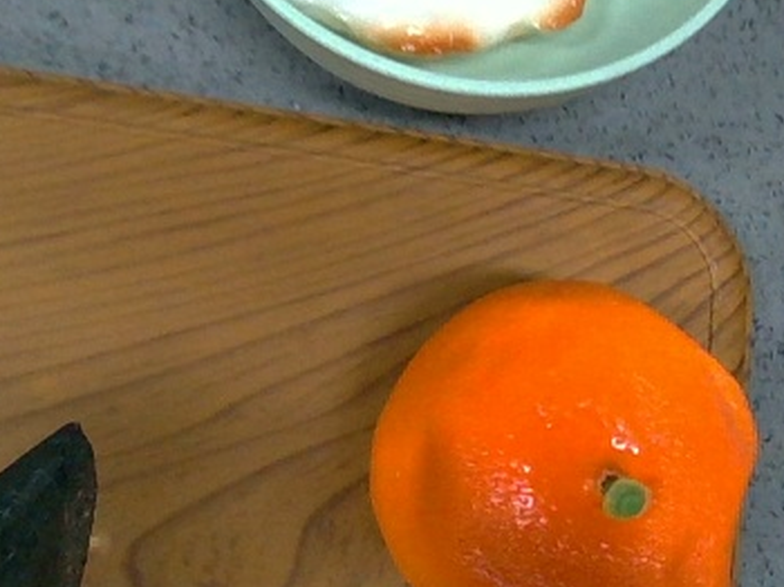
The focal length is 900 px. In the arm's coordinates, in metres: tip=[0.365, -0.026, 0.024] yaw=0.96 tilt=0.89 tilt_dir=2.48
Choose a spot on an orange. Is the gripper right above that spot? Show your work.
Orange: pixel (563, 471)
Where the gripper would land: (405, 528)
Gap right in the image ≈ 0.026 m
Gap up in the image ≈ 0.008 m
Image right, in the arm's axes = (cos(yaw), sin(yaw)) = (cos(0.96), sin(0.96)) = (0.574, 0.819)
Image up, in the arm's axes = (-sin(yaw), cos(yaw)) = (-0.819, 0.574)
Move = gap right × image right + gap up × image up = 0.026 × (0.574, 0.819) + 0.008 × (-0.819, 0.574) = (0.008, 0.026) m
New position = tip + move = (0.365, -0.026) + (0.008, 0.026) = (0.373, 0.000) m
Length of the move = √(0.008² + 0.026²) = 0.027 m
Lined up (within 0.02 m)? 0.027 ≥ 0.02, so no
